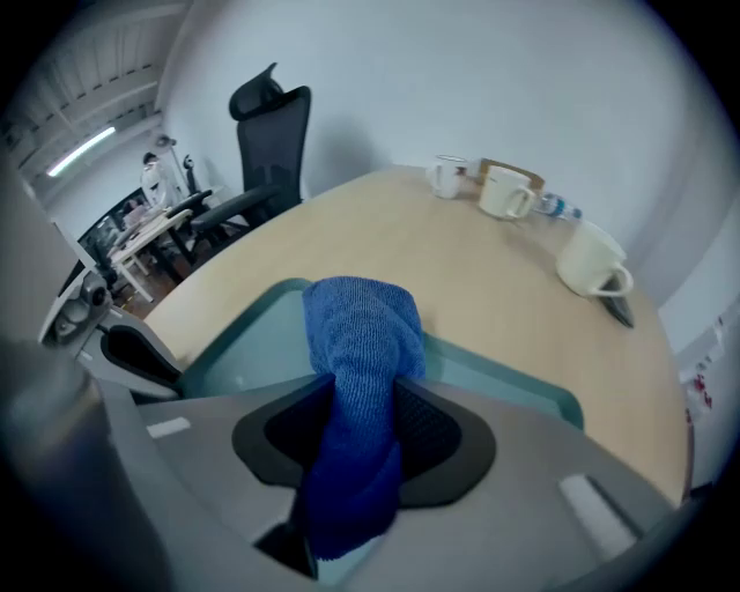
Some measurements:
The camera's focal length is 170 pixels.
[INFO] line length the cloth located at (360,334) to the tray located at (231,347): 14.3 centimetres
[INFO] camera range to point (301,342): 14.9 centimetres
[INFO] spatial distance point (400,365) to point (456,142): 78.4 centimetres
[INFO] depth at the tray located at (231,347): 14.6 centimetres
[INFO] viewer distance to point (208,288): 20.6 centimetres
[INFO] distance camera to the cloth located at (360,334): 10.6 centimetres
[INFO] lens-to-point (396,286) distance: 13.4 centimetres
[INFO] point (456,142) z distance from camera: 49.4 centimetres
